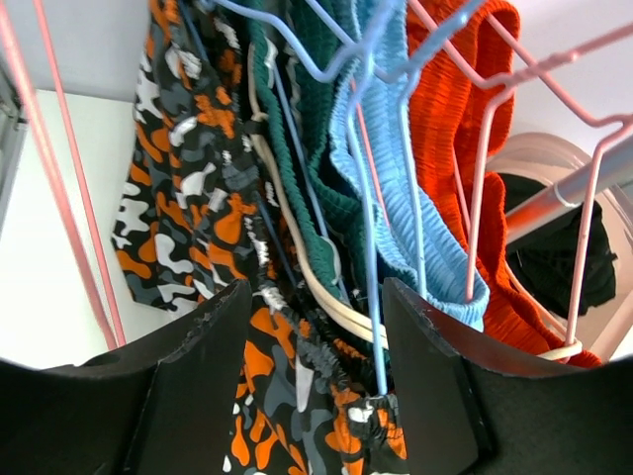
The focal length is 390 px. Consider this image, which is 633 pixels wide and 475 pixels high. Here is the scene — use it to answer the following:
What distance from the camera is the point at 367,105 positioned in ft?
0.962

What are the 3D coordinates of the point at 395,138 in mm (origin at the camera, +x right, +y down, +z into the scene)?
(59, -75, 297)

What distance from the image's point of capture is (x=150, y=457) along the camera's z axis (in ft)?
0.223

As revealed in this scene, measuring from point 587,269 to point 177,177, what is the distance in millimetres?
652

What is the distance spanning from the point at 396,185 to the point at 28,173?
47.7 cm

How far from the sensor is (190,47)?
0.240 meters

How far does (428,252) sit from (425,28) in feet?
0.556

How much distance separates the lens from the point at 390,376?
0.186 metres

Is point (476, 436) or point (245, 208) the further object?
point (245, 208)

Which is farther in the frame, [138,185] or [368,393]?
[138,185]

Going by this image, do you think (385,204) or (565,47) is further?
(565,47)

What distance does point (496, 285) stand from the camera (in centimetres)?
27.0

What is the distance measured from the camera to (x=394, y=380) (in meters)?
0.127

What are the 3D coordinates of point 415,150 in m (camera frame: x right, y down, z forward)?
(0.077, -0.068, 0.307)

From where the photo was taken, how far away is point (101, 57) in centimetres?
49.6

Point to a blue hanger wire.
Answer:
[375,328]

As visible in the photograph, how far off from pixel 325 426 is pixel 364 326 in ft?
0.213

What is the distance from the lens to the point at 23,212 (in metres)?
0.476
